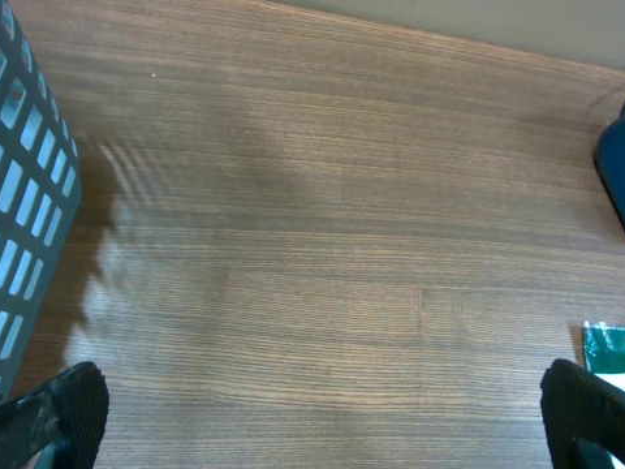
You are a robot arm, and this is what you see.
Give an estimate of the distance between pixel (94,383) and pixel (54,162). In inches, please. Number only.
10.0
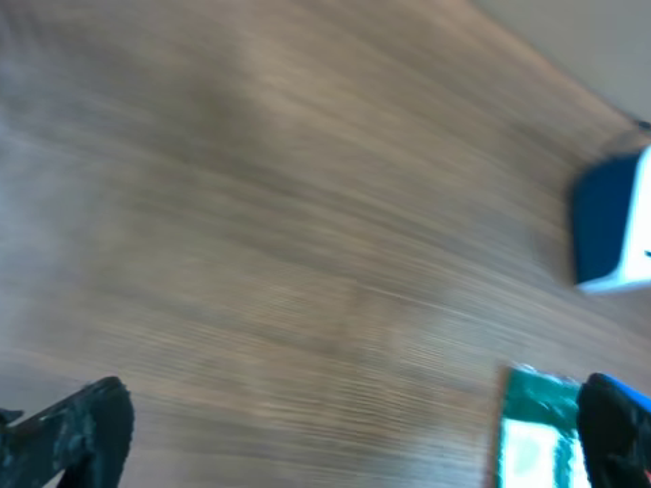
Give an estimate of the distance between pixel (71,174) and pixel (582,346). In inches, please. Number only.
16.5
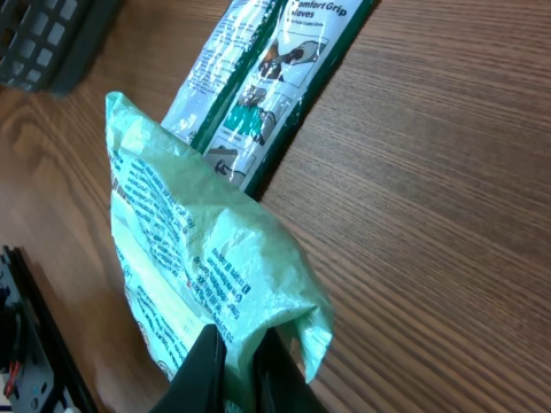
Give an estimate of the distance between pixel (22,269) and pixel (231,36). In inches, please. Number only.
14.7
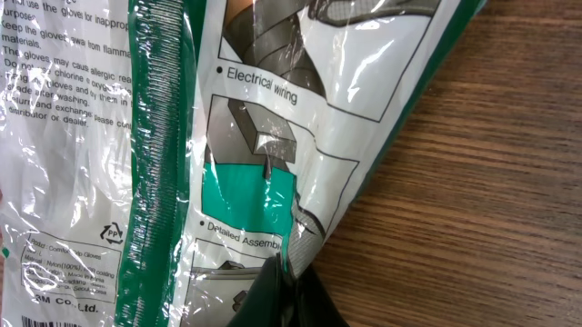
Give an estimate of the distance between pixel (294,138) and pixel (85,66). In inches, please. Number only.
2.5
